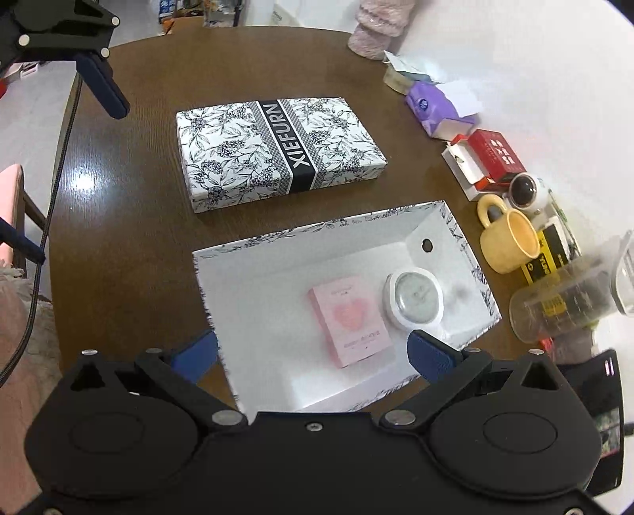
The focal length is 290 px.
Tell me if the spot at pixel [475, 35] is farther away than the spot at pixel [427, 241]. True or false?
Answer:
true
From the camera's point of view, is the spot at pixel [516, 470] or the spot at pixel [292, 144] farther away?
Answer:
the spot at pixel [292, 144]
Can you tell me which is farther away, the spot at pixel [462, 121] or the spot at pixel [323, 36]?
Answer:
the spot at pixel [323, 36]
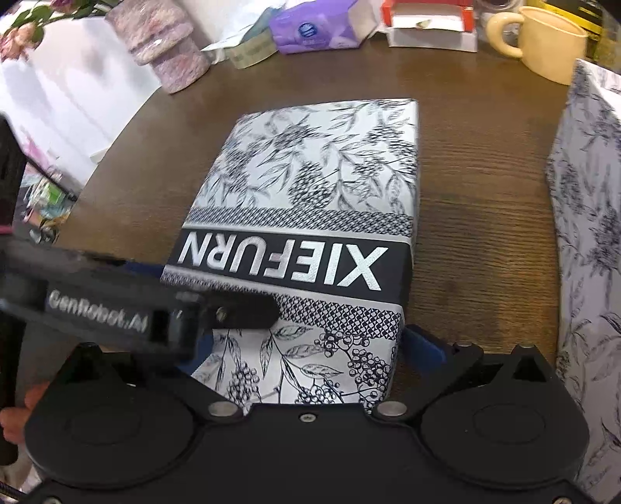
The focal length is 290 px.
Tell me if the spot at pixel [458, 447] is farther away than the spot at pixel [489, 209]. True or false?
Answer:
false
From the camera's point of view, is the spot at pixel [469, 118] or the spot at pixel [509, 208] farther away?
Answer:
the spot at pixel [469, 118]
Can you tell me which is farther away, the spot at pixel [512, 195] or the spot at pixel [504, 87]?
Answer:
the spot at pixel [504, 87]
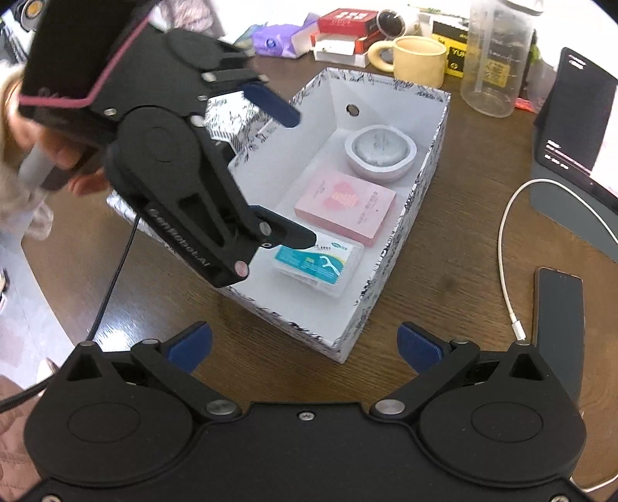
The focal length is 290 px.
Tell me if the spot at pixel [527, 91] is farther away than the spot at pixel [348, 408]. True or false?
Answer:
true
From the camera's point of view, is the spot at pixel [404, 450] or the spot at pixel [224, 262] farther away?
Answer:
the spot at pixel [224, 262]
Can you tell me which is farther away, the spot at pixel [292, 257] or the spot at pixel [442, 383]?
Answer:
the spot at pixel [292, 257]
